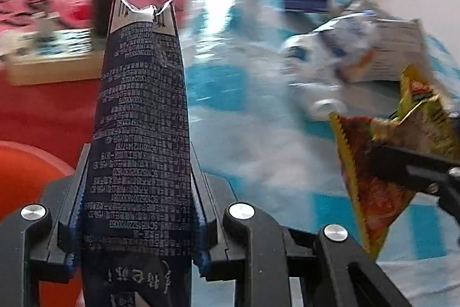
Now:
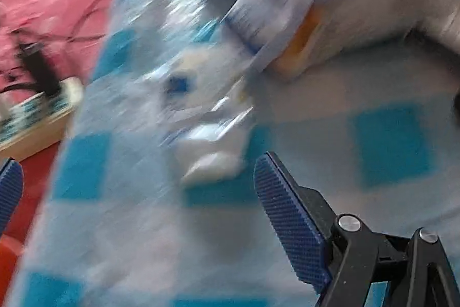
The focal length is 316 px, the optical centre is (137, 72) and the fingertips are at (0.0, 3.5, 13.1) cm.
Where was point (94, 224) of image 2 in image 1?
[243, 131]
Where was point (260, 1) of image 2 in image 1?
[346, 29]
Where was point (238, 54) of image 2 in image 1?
[328, 53]
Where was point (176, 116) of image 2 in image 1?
[297, 73]
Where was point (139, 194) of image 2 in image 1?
[269, 117]
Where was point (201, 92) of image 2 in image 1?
[313, 64]
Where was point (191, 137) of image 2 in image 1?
[317, 87]
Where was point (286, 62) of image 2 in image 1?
[351, 71]
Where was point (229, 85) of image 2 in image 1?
[326, 68]
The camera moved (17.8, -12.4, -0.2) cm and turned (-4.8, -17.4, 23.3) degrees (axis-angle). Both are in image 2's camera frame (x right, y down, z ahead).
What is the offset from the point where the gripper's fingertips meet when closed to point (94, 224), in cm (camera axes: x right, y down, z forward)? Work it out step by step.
In image 1: (243, 131)
Lens distortion: large, but it has little effect on this depth
Corrected for the turn = (243, 131) rotated by (4.8, 17.4, -23.3) degrees = (375, 36)
Shift in x = 375 - 94 = 281 px
Pixels from centre = 375 - 137 = 238 px
Depth = (focal length × move right - pixels from centre × move ahead) / shift = (316 × 17.8 - 238 × (-0.2)) / 281 = (5624.8 - (-47.6)) / 281 = 5672.4 / 281 = 20.2 cm
Right of the camera ≈ -3.0 cm
Down from the camera ≈ 10.7 cm
From the fingertips = (right, down, depth) - fingertips = (-3.0, 10.7, 20.2) - (0.0, 3.5, 13.1) = (-3.0, 7.2, 7.1) cm
Is that point where the fingertips would close? no
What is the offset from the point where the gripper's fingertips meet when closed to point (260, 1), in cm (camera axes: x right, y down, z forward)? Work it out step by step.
In image 1: (346, 29)
Lens distortion: too large to triangulate
Estimated depth ≈ 21.0 cm
Right of the camera ≈ 8.8 cm
Down from the camera ≈ -5.1 cm
From the fingertips = (right, down, depth) - fingertips = (8.8, -5.1, 21.0) - (0.0, 3.5, 13.1) = (8.8, -8.6, 7.9) cm
Is that point where the fingertips would close? no
